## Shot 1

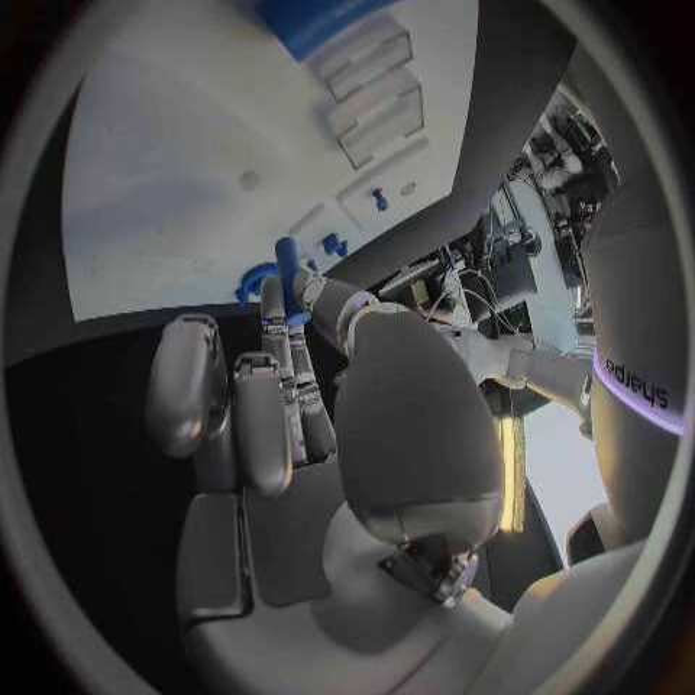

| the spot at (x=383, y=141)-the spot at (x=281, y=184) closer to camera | The spot at (x=383, y=141) |
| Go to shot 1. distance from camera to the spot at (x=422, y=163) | 18 centimetres |
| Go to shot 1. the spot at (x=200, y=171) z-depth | 9 centimetres |
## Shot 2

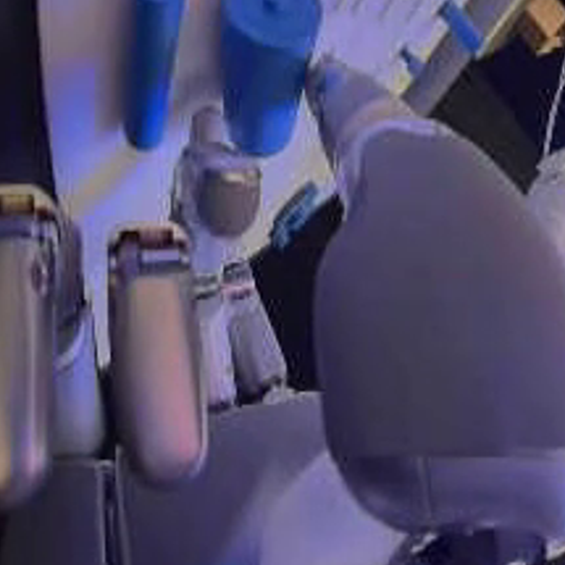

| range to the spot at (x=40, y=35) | 7 centimetres |
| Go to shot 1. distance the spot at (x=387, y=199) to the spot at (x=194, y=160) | 22 centimetres |
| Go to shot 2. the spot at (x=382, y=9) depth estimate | 14 centimetres |
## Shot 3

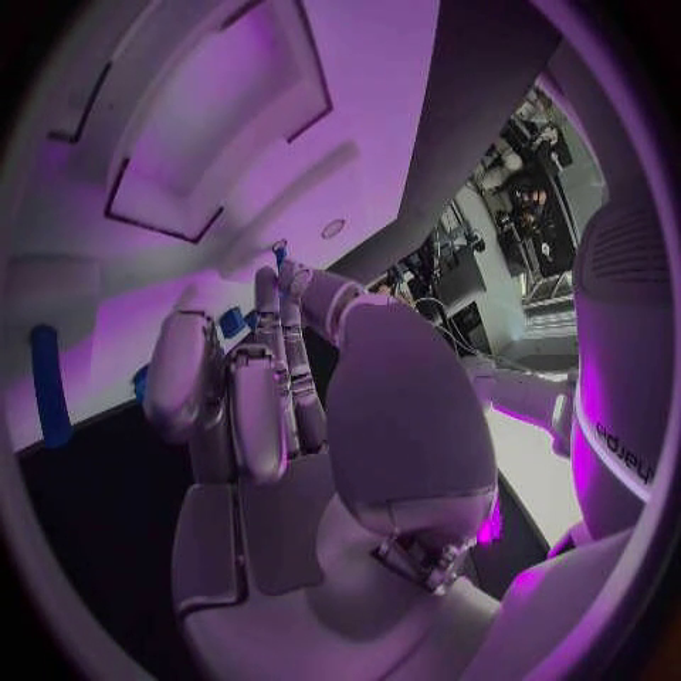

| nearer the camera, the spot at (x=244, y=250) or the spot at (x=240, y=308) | The spot at (x=244, y=250) |
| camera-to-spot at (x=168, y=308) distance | 10 centimetres |
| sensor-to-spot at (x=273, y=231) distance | 11 centimetres |
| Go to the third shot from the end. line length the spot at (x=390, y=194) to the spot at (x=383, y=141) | 10 centimetres |
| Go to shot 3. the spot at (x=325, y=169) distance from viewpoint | 9 centimetres |
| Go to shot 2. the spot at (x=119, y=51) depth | 9 centimetres |
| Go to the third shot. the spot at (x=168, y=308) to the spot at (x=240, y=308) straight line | 8 centimetres |
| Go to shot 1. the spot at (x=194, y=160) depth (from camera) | 8 centimetres |
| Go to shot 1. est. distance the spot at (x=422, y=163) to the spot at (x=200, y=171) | 22 centimetres |
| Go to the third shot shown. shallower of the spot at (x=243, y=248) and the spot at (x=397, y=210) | The spot at (x=243, y=248) |
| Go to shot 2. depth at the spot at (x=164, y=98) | 10 centimetres |
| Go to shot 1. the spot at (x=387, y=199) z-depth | 22 centimetres |
